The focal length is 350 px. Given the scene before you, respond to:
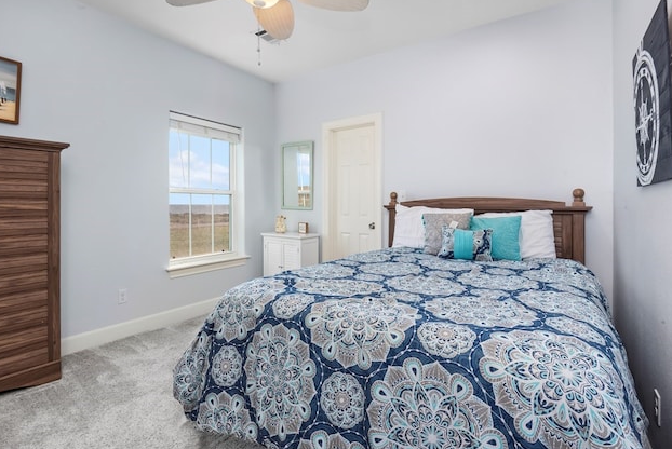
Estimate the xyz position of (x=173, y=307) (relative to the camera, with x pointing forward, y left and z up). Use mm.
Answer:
(3422, 1584, -805)

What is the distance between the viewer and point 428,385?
1.08 meters

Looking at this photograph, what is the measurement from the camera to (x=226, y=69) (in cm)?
386

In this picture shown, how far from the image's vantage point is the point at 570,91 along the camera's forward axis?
9.21 feet

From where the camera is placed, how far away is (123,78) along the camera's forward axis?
299 cm

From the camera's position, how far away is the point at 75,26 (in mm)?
2687

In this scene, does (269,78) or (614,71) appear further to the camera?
(269,78)

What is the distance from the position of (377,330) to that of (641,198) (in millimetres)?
1598

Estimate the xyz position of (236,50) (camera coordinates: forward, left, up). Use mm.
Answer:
(3512, 996, 1736)

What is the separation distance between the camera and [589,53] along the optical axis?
2.74 m

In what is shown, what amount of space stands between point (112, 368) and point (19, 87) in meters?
2.03

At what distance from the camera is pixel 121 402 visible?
6.58 ft

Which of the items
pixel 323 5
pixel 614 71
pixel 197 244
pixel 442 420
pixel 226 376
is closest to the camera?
pixel 442 420

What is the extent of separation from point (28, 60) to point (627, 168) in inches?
159

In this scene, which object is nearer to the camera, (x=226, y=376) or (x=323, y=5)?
(x=226, y=376)

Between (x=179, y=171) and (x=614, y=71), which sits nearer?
(x=614, y=71)

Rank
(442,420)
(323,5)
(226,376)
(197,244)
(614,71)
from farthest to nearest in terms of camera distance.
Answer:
(197,244), (614,71), (323,5), (226,376), (442,420)

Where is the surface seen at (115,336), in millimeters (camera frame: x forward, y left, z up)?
(2940, 1853, -937)

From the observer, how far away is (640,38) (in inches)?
71.3

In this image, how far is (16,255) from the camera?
2.11 metres

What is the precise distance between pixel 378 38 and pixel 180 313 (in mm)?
3266

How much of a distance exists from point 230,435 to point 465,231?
192 centimetres

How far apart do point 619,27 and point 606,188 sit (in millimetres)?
1104
